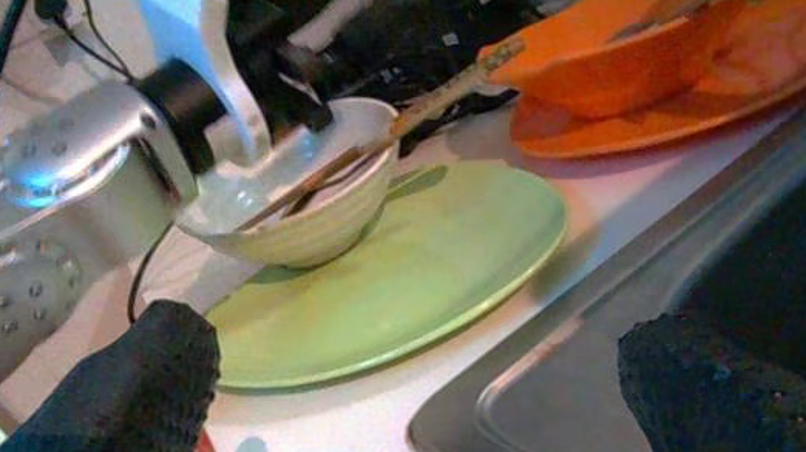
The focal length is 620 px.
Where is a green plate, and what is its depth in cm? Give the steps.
Pixel: (467, 232)
Edges: (224, 385), (547, 182)
Apparent span = √((547 − 224)² + (385 − 182)²) = 381 px
Real span ≈ 20.5 cm
Distance = focal length × real span ÷ apparent span = 620 × 20.5 ÷ 381 = 33.4 cm
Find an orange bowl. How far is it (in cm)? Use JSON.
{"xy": [568, 67], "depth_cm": 35.0}
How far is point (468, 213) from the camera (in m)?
0.369
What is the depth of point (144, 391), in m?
0.074
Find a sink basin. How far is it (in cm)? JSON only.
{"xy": [535, 429], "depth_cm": 21.0}
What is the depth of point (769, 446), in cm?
6.7
